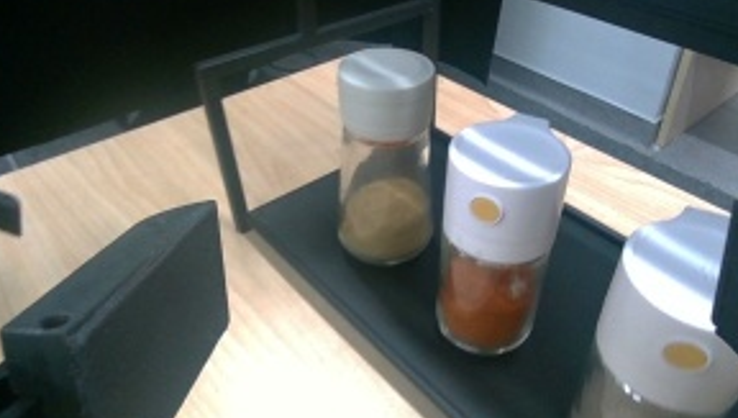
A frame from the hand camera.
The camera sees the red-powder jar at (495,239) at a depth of 27.4 centimetres.
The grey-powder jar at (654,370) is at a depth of 20.7 centimetres.
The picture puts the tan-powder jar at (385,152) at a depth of 35.0 centimetres.
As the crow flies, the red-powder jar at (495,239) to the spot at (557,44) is 176.1 centimetres.
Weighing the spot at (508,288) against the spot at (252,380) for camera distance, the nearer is the spot at (508,288).
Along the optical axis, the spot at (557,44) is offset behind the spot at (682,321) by 164.4 centimetres.
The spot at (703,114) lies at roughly 184.0 centimetres from the camera.
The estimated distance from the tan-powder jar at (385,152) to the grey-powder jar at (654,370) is 20.0 centimetres.
